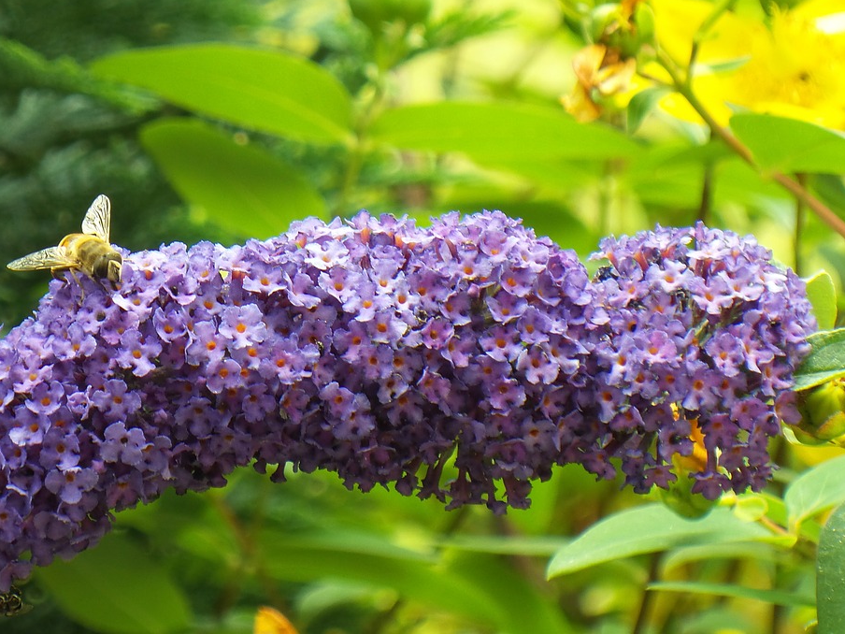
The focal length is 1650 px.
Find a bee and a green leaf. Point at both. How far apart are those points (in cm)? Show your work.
Bee: at (80, 249), depth ≈ 26.5 cm
Green leaf: at (496, 132), depth ≈ 34.0 cm
Gap across the image ≈ 8.1 cm
Depth gap = 34.0 - 26.5 = 7.5 cm
Total distance = √(gap across the image² + depth gap²) = √(8.1² + 7.5²) = 11.0 cm
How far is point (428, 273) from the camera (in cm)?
26.2
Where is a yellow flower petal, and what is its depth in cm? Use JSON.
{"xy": [688, 23], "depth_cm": 32.3}
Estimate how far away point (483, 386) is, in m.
0.261
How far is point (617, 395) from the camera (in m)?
0.260
